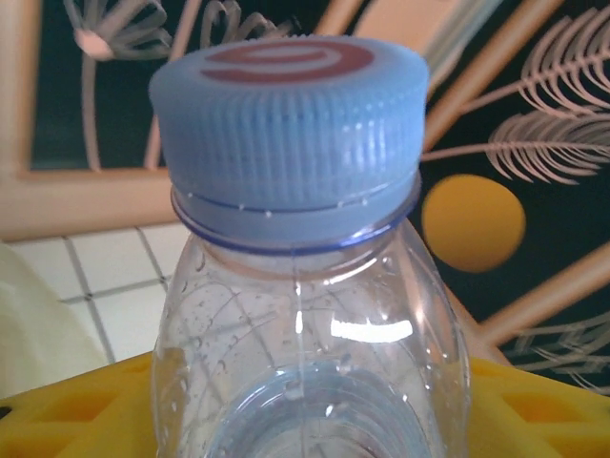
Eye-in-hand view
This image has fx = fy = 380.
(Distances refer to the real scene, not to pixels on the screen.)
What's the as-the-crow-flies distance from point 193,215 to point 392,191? About 4.1 centimetres
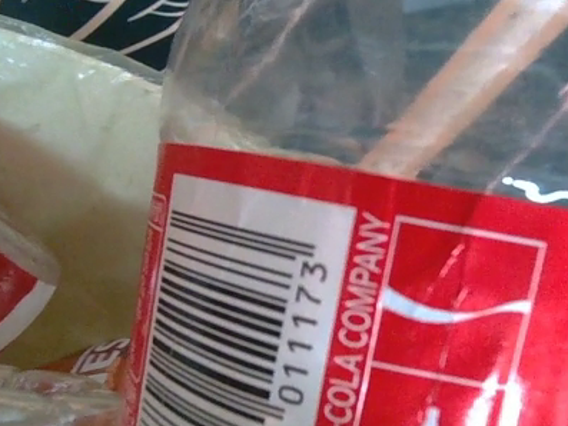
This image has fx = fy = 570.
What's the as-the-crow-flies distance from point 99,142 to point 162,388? About 13.2 centimetres
